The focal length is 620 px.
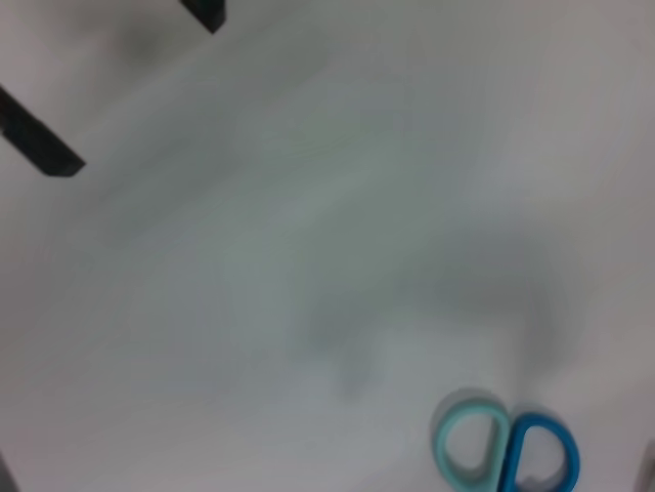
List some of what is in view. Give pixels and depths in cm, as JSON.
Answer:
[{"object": "light blue scissors", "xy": [504, 457], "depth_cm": 23.1}]

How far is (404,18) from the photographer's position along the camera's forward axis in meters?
0.247

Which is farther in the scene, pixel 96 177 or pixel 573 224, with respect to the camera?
pixel 96 177

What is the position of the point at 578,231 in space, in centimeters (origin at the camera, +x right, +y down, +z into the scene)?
(9.1, -0.6, 23.3)

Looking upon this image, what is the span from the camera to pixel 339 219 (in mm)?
249

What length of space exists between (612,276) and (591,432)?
0.189 ft

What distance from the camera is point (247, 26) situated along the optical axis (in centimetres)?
25.8

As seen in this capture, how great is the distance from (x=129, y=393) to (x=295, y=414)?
0.234ft

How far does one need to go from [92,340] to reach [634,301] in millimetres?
216

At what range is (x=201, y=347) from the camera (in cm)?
25.7

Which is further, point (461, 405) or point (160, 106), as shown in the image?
point (160, 106)

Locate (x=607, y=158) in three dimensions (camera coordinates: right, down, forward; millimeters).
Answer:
(101, -33, 232)

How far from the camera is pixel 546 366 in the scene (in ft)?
0.764

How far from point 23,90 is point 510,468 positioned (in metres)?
0.255

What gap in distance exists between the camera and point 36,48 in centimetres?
27.5

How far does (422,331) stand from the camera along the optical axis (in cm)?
24.1

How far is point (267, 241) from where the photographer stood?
0.253 m
